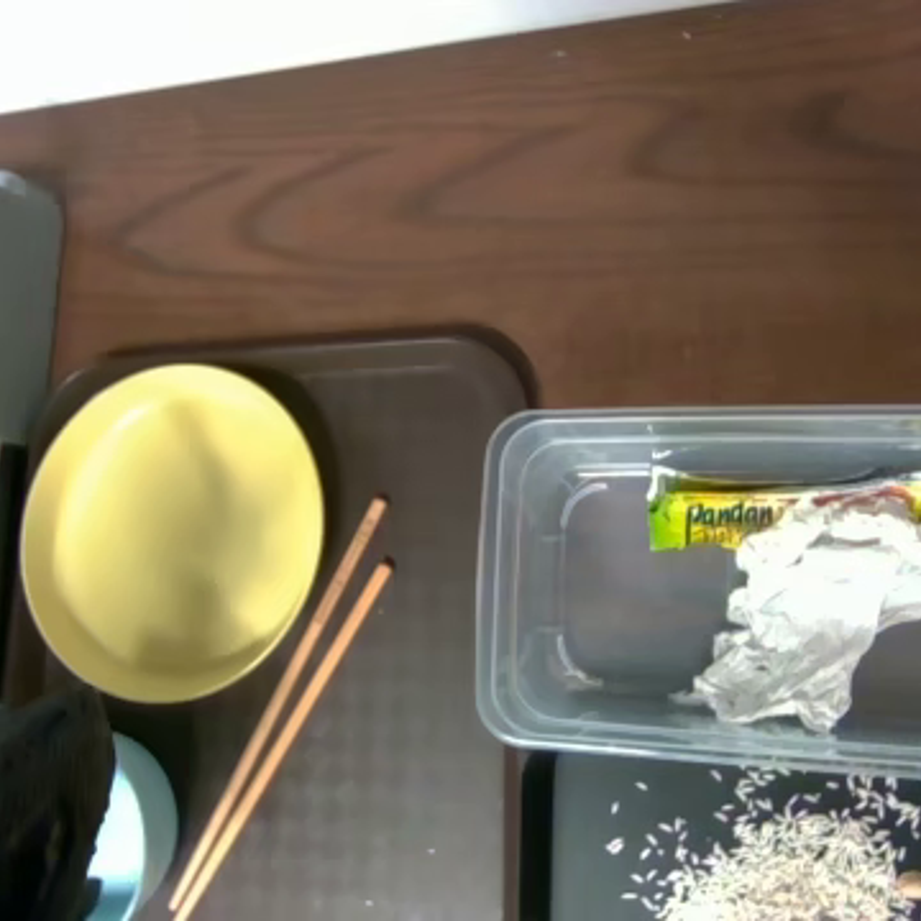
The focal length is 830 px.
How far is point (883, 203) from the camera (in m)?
0.430
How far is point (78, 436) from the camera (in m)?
0.486
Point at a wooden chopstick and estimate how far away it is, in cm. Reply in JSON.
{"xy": [377, 507], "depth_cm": 45.3}
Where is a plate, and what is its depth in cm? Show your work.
Location: (172, 515)
Edges: (172, 367), (172, 702)
Size in the image = 702 - 367 = 335 px
Actual size ≈ 18.8 cm
Depth = focal length * actual size / size in the image = 830 * 18.8 / 335 = 46.6 cm
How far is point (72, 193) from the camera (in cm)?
54.1
